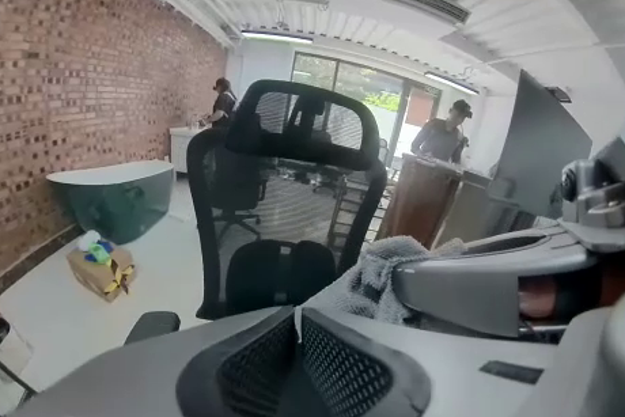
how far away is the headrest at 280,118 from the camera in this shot 15.8 inches
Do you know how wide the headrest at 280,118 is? 6.3 inches
